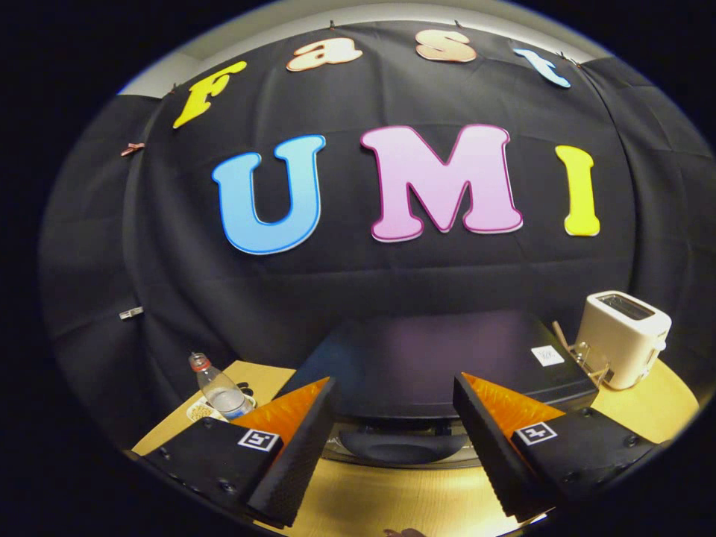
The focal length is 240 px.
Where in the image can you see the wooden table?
(375, 507)

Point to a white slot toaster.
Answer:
[624, 336]

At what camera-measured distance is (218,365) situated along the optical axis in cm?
71.2

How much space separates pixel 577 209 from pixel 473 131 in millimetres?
357

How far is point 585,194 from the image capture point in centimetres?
38.7

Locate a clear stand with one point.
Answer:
[588, 359]

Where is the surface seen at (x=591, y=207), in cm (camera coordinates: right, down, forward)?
(61.5, -19.9, 38.7)

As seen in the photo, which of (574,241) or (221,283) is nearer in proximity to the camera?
(574,241)

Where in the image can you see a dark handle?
(401, 445)

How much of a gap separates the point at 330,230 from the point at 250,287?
283 millimetres

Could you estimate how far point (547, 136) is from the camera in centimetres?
38.2

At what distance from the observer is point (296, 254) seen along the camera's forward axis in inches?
21.92

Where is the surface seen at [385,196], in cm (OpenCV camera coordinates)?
(5.5, -17.8, 49.6)

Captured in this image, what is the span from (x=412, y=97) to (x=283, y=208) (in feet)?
1.47

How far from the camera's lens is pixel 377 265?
52.9cm

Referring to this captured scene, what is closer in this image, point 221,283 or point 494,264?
point 494,264

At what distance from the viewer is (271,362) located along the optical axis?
64.7 centimetres

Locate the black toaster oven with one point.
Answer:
[427,359]

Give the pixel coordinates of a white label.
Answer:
[546, 356]

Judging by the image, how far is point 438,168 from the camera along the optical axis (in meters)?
0.46

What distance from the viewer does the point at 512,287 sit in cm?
47.6

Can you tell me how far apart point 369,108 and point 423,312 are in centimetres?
58.3
